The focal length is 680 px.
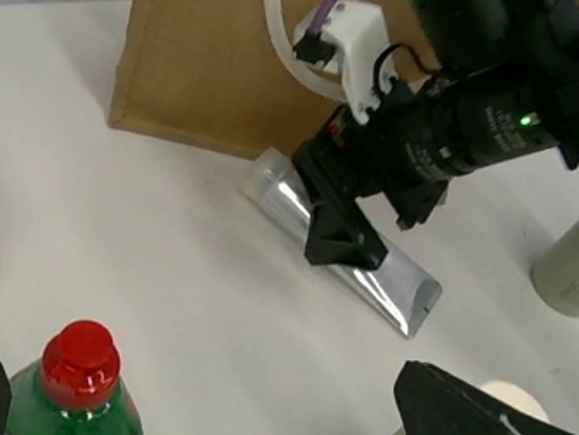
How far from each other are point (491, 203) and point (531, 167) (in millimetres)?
100

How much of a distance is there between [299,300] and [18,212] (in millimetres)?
235

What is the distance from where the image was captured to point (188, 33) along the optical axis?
0.551 meters

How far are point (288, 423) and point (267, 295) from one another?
112 mm

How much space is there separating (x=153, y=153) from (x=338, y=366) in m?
0.252

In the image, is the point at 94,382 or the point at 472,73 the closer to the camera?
the point at 94,382

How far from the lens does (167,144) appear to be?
2.045ft

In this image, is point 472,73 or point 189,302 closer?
point 472,73

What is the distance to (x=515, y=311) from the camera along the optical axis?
63.1 cm

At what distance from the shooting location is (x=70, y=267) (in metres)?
0.498

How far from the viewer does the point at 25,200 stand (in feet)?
1.726

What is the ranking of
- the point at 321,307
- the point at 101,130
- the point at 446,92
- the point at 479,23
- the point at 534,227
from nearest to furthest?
1. the point at 479,23
2. the point at 446,92
3. the point at 321,307
4. the point at 101,130
5. the point at 534,227

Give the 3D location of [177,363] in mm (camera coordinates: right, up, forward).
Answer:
(-81, -105, 475)

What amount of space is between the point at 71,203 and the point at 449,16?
1.037ft

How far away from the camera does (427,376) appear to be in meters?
0.137

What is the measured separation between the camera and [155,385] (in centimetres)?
45.7

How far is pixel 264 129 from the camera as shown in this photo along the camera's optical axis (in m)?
0.623

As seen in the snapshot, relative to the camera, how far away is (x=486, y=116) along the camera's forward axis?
40.8cm

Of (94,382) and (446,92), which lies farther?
(446,92)

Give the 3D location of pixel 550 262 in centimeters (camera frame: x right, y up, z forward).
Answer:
(23.9, -4.3, 65.0)

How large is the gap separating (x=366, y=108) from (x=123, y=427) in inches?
10.70

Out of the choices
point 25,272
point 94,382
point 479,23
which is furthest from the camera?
point 25,272

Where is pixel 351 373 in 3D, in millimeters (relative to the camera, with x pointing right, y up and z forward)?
(47, -121, 522)
